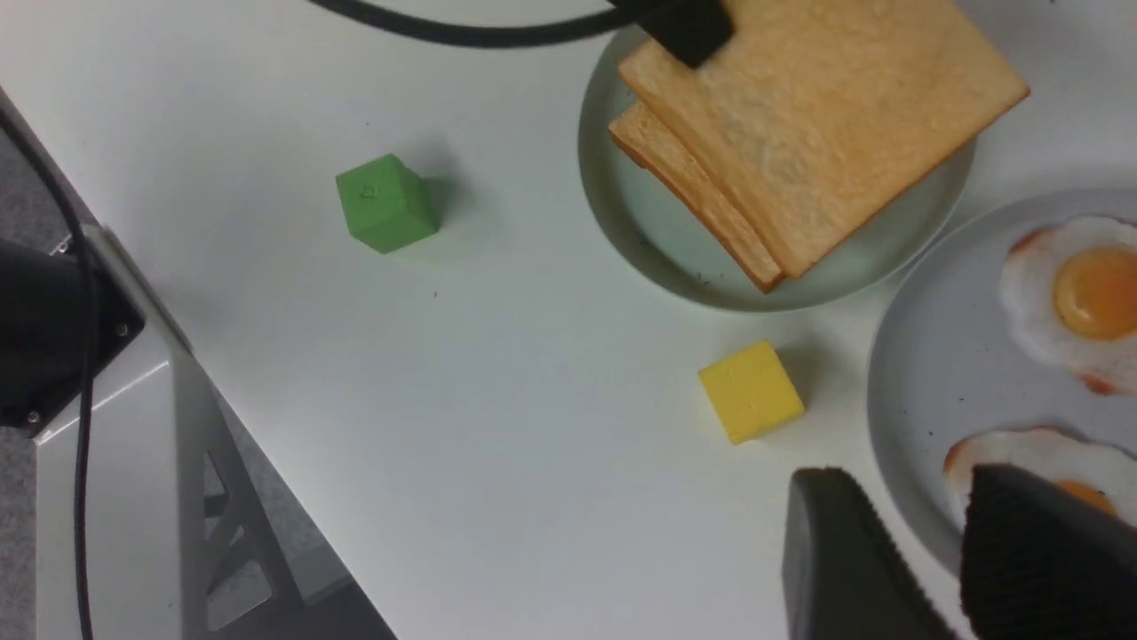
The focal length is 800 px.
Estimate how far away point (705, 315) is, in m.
0.40
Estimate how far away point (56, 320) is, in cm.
44.6
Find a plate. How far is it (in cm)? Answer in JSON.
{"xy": [649, 225], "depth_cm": 41.0}
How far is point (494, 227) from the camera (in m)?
0.43
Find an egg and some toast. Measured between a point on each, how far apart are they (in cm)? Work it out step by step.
Egg: pixel (1068, 283), depth ≈ 34.4 cm
Toast: pixel (641, 136), depth ≈ 39.2 cm
Difference in the image plane ≈ 19.3 cm
Depth difference = 39.2 - 34.4 = 4.8 cm
Total distance = √(difference in the image plane² + depth difference²) = √(19.3² + 4.8²) = 19.9 cm
